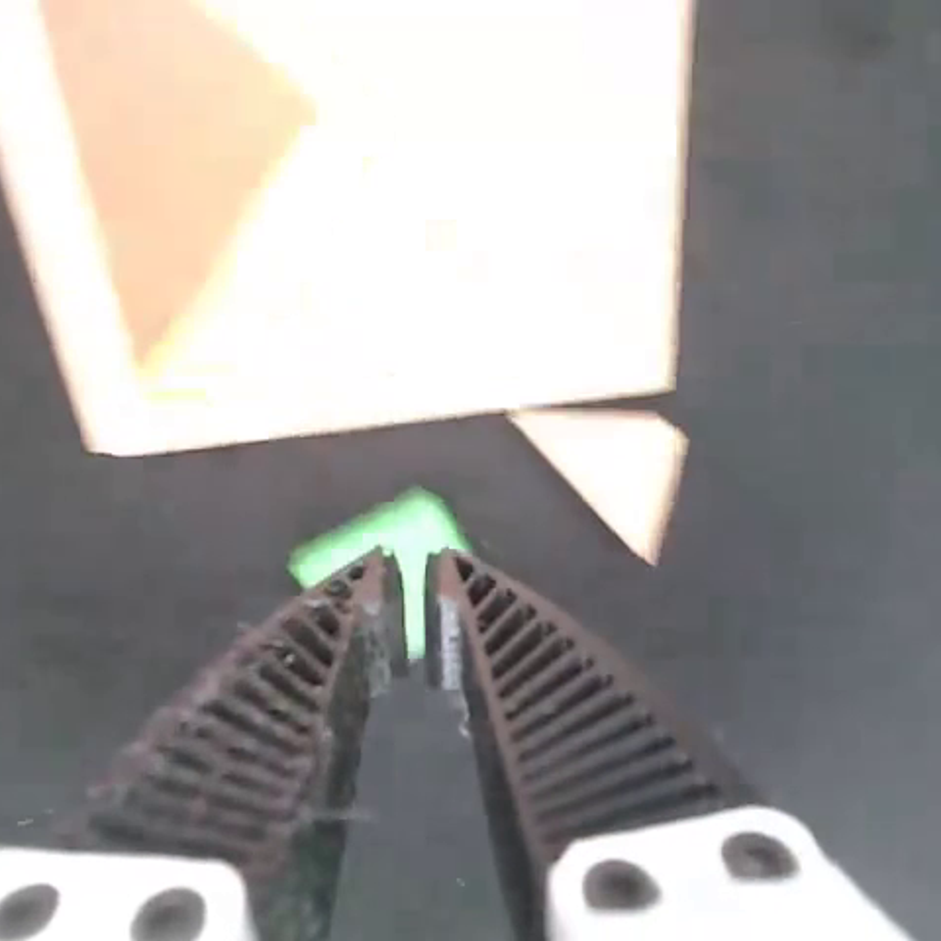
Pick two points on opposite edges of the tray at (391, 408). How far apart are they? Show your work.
Real size ≈ 13.5 cm
Edges: (16, 228), (681, 228)
Apparent size = 681 - 16 = 665 px
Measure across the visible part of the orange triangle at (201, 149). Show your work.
Real size ≈ 4.4 cm
Edges: (87, 181), (310, 120)
Apparent size = sqrt((310 - 87)^2 + (181 - 120)^2) = 231 px
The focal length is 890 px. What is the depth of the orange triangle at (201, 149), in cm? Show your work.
Distance = focal length * real size / apparent size = 890 * 4.4 / 231 = 17.0 cm
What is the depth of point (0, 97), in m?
0.164
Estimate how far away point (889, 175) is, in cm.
19.3
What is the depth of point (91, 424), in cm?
19.4
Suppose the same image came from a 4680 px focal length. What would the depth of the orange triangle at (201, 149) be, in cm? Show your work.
Distance = focal length * real size / apparent size = 4680 * 4.4 / 231 = 89.1 cm
